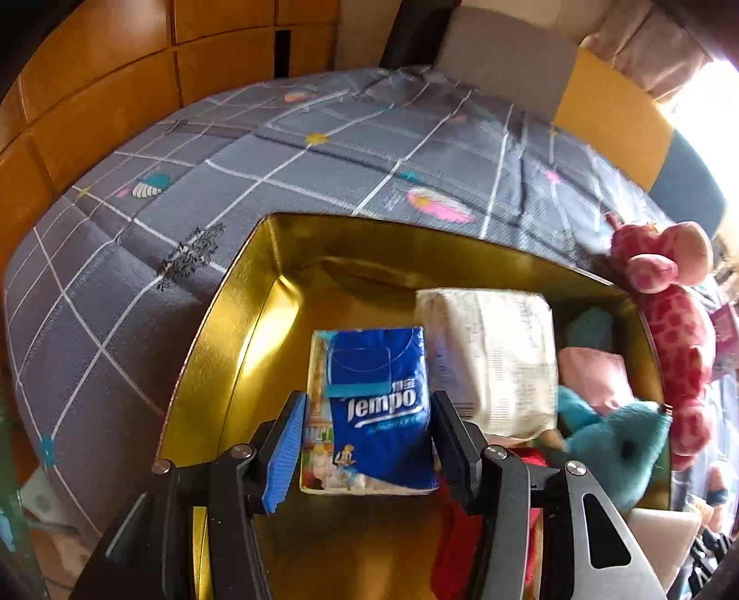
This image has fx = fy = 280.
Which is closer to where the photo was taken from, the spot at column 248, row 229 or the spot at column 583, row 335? the spot at column 583, row 335
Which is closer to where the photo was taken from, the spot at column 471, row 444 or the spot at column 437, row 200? the spot at column 471, row 444
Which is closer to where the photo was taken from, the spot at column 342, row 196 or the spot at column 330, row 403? the spot at column 330, row 403
